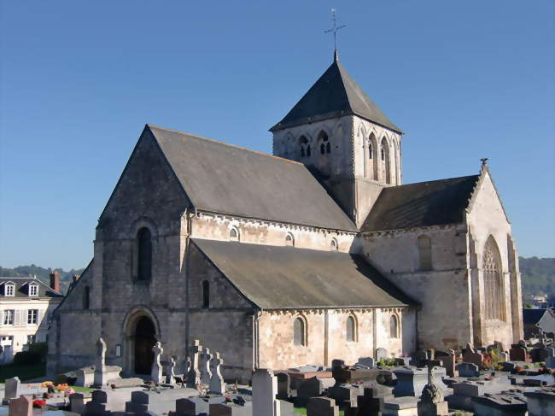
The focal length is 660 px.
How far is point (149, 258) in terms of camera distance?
3031 cm

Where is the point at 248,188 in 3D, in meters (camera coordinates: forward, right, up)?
(33.25, -1.48, 0.99)

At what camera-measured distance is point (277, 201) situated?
34344mm

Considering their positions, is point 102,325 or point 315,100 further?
point 315,100

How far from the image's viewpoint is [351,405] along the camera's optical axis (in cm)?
1906

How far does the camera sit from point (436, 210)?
1474 inches

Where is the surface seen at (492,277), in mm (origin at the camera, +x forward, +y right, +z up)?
(38781, 12604, -4059)

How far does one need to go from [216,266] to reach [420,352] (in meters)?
13.3

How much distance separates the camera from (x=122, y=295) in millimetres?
30719

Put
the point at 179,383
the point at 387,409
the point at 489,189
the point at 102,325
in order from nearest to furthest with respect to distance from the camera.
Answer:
the point at 387,409 → the point at 179,383 → the point at 102,325 → the point at 489,189

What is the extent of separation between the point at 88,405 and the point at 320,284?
14.1 meters

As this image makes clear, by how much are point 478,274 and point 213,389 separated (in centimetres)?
1923

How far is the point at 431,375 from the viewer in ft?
56.7

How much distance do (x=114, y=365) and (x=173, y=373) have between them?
6562 mm

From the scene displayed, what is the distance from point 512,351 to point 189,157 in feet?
60.7

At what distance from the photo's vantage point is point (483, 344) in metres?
34.3

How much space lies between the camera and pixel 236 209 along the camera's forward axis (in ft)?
101

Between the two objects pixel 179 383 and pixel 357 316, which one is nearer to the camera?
pixel 179 383

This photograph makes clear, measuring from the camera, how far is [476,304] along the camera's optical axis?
34688 millimetres

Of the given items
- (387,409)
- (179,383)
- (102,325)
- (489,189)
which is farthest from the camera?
(489,189)

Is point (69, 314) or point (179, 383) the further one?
point (69, 314)

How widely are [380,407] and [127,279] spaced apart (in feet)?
53.3

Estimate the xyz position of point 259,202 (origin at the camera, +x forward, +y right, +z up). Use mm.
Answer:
(32938, -873, 298)
